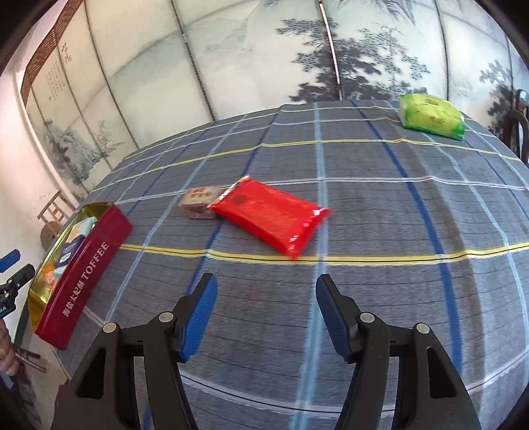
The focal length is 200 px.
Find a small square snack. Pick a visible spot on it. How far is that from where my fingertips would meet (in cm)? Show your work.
Where the fingertips would meet: pixel (266, 280), depth ≈ 12.9 cm
Small square snack: pixel (200, 198), depth ≈ 21.8 cm
Ahead = object depth − fingertip depth = 21.8 − 12.9 = 8.9 cm
Right of the fingertips ≈ -7.4 cm
Down from the fingertips ≈ -6.5 cm
Straight-line distance = √(ahead² + right² + down²) = √(8.9² + (-7.4)² + (-6.5)²) = 13.3 cm
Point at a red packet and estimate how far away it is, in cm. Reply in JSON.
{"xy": [271, 214], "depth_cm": 18.2}
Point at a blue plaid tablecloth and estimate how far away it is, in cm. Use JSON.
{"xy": [363, 298], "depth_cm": 12.2}
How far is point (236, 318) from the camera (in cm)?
13.6
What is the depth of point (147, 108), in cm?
70.8
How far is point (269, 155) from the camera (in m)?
0.300
